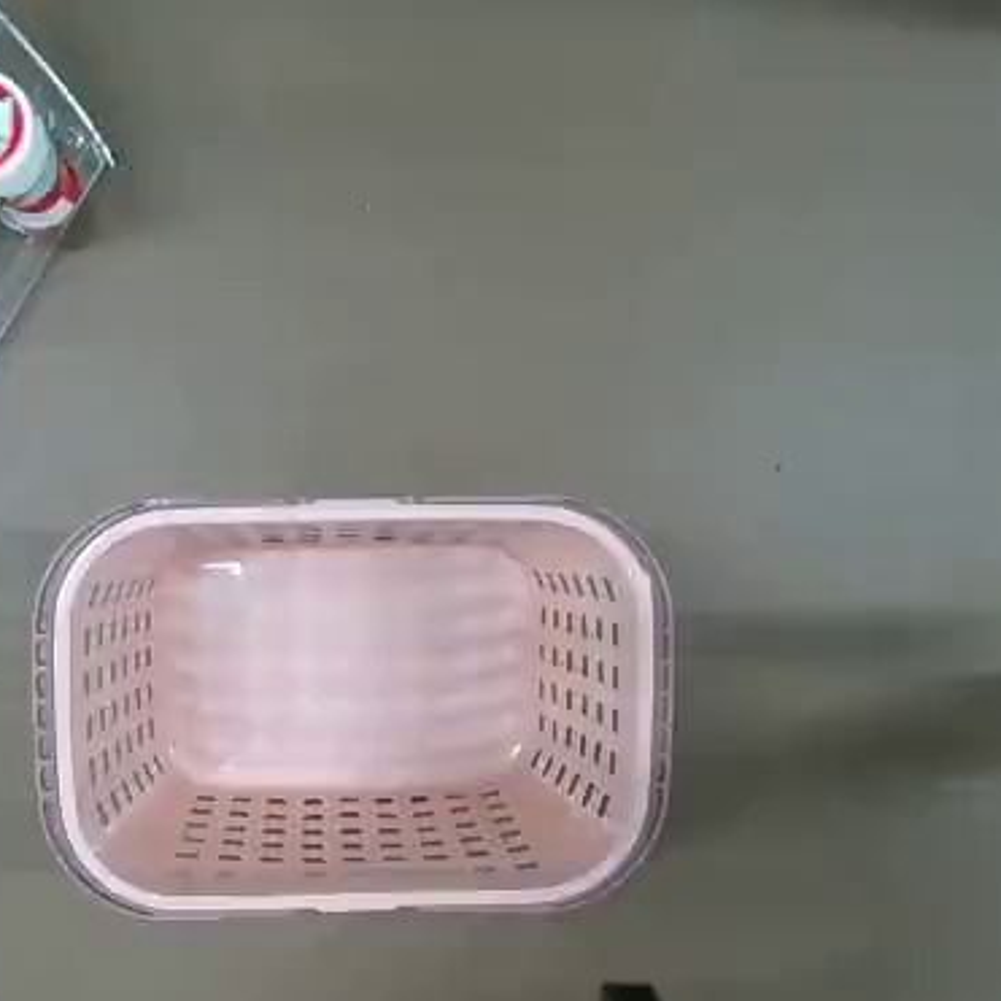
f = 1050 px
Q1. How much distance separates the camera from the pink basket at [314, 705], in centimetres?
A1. Maybe 66.6 cm.

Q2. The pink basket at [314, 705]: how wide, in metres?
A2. I'd estimate 0.197 m.

